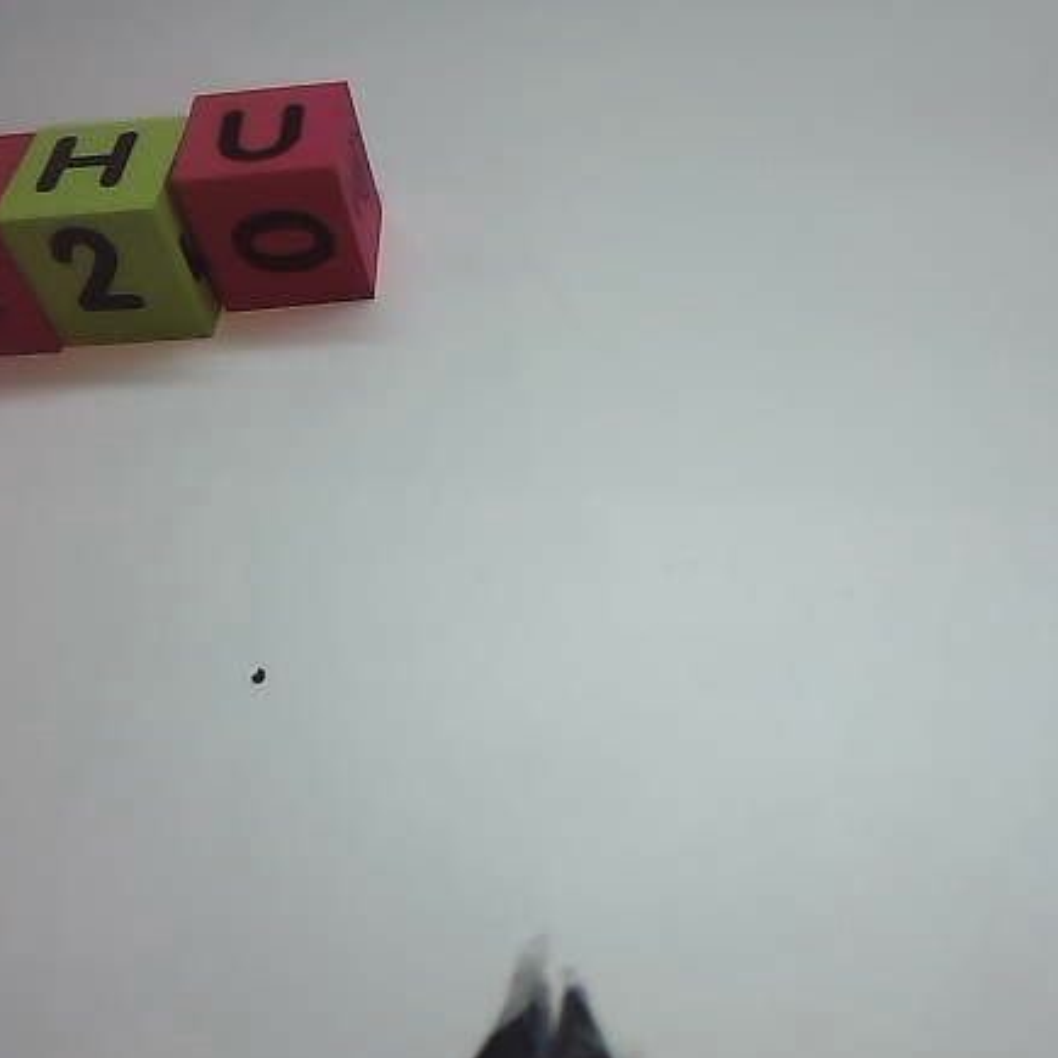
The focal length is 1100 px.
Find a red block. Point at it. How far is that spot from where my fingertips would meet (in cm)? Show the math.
Where the fingertips would meet: at (550, 1011), depth ≈ 9.6 cm
Red block: at (268, 181), depth ≈ 33.8 cm
Forward = object depth − fingertip depth = 33.8 − 9.6 = 24.2 cm
Right of the fingertips ≈ -10.8 cm
Down from the fingertips ≈ -15.9 cm
Distance = √(forward² + right² + down²) = √(24.2² + (-10.8)² + (-15.9)²) = 30.9 cm
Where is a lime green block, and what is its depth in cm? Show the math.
Position in the image: (91, 229)
Edges: (80, 125), (119, 342)
Apparent size = √((119 − 80)² + (342 − 125)²) = 220 px
True size ≈ 6.9 cm
Depth = focal length × true size / apparent size = 1100 × 6.9 / 220 = 34.5 cm
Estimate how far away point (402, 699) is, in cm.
27.9
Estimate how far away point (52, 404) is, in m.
0.352
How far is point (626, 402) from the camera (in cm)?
34.2
